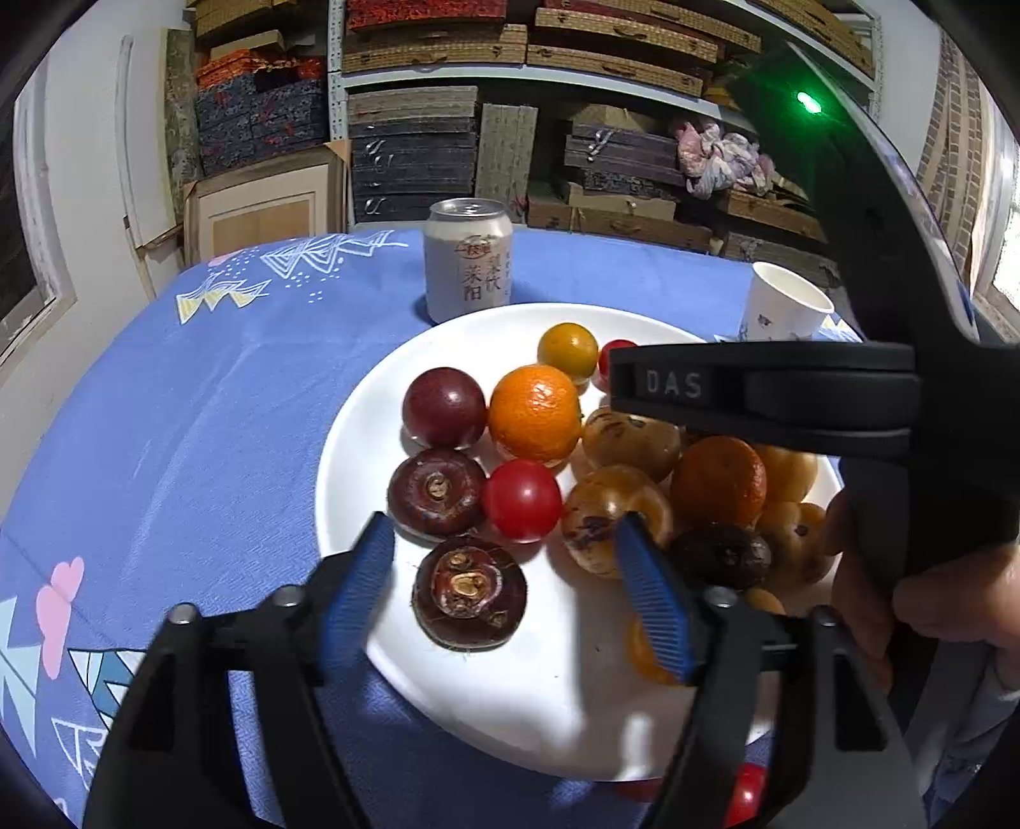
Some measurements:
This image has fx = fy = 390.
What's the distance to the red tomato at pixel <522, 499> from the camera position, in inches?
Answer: 5 in
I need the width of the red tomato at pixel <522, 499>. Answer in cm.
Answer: 3 cm
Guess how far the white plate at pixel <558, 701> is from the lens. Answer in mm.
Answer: 110 mm
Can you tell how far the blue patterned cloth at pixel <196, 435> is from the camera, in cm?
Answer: 19 cm
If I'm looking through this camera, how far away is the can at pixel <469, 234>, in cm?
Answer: 24 cm
